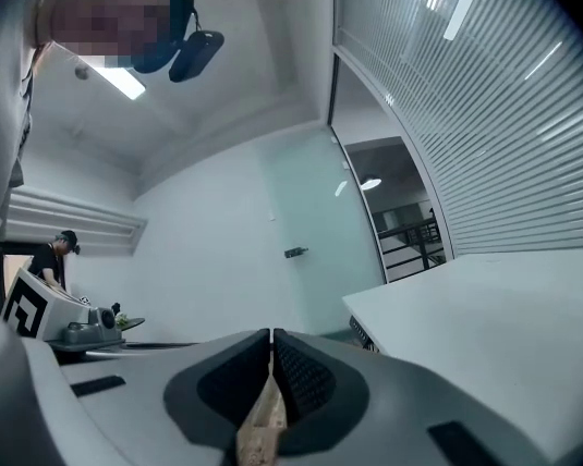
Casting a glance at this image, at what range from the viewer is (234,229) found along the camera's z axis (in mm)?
1698

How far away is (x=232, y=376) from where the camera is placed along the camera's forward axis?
0.189 ft

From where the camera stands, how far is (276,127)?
185.2 centimetres

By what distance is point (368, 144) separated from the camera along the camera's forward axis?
1.967 metres

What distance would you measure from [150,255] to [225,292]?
1283mm

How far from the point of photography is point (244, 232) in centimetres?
168.2

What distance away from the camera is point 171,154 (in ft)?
6.566

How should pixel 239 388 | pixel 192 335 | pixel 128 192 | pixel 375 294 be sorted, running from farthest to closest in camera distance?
pixel 128 192 > pixel 192 335 > pixel 375 294 > pixel 239 388

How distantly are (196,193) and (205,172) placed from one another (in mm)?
285

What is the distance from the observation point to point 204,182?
182.7cm

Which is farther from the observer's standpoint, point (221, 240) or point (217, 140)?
point (217, 140)

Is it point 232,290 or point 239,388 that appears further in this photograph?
point 232,290

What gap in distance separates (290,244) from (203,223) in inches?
41.19

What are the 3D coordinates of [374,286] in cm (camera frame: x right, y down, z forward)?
(82.1, 51.0, 149.4)

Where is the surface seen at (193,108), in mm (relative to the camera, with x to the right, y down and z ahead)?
(-1335, -1841, 1841)

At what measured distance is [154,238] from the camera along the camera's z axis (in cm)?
181.5

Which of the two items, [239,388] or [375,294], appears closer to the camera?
[239,388]

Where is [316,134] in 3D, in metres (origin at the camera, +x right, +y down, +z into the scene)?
(0.298, -1.111, 1.744)

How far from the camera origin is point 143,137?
174.8cm

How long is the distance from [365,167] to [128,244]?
3.748 metres

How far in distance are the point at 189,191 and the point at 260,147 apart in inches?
41.11

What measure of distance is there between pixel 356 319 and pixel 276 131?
208.2 centimetres

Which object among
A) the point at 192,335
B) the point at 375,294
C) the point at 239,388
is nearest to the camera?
the point at 239,388
